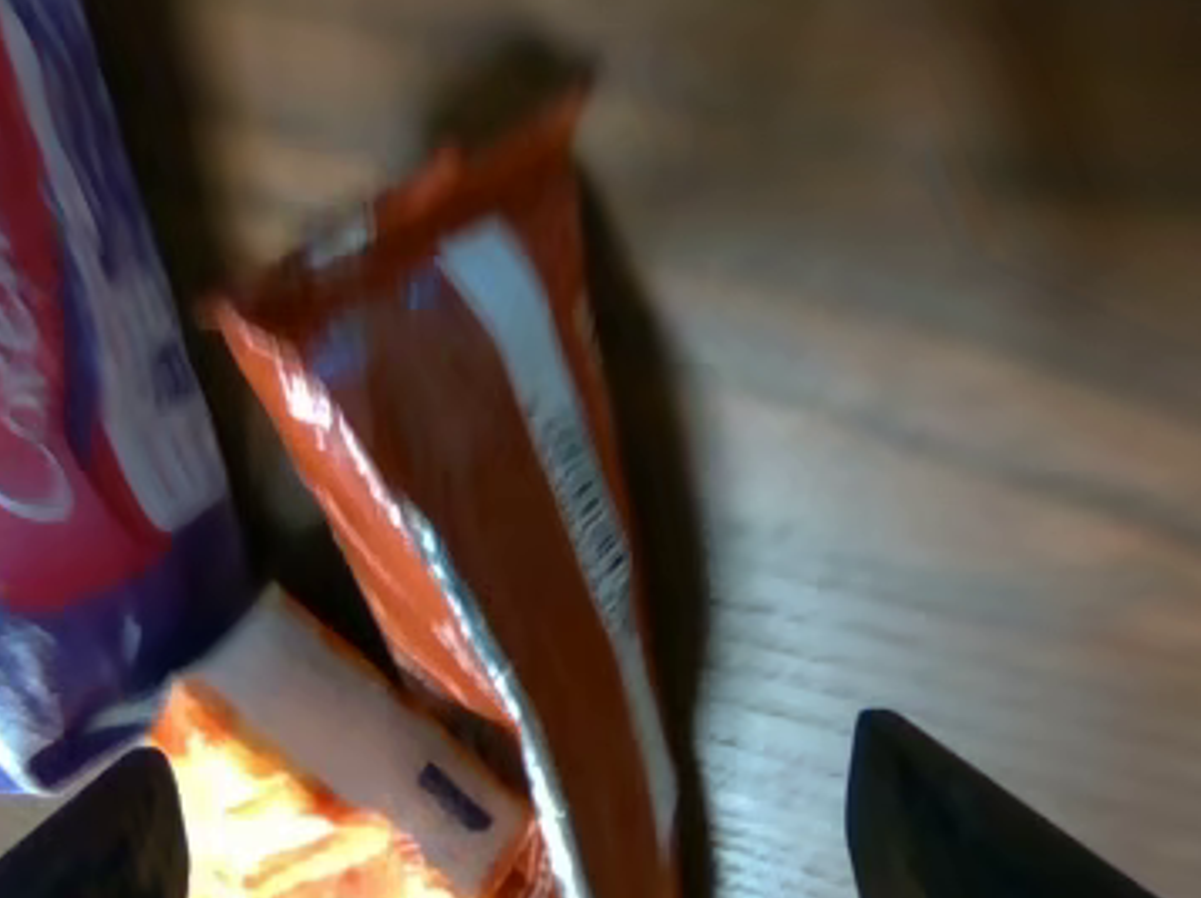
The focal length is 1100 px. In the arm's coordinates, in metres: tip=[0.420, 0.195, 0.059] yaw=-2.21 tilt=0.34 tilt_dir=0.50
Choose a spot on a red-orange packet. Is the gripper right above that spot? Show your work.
Red-orange packet: pixel (408, 334)
Spot straight below the gripper: (571, 660)
Gap right in the image ≈ -0.020 m
Gap up in the image ≈ 0.036 m
Image right, in the arm's axes = (cos(yaw), sin(yaw)) = (cos(-2.21), sin(-2.21)) = (-0.597, -0.803)
Image up, in the arm's axes = (-sin(yaw), cos(yaw)) = (0.803, -0.597)
Move = gap right × image right + gap up × image up = -0.020 × (-0.597, -0.803) + 0.036 × (0.803, -0.597) = (0.041, -0.005) m
New position = tip + move = (0.420, 0.195) + (0.041, -0.005) = (0.461, 0.190) m
Length of the move = √(0.041² + (-0.005)²) = 0.041 m
Lined up (within 0.02 m)? 0.041 ≥ 0.02, so no
